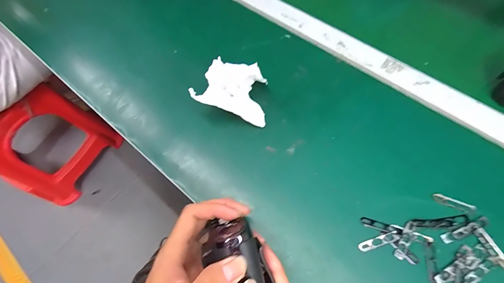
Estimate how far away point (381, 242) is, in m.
0.28
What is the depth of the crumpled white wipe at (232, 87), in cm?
34.9
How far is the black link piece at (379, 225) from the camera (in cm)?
28.6
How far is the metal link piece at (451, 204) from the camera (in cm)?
29.4
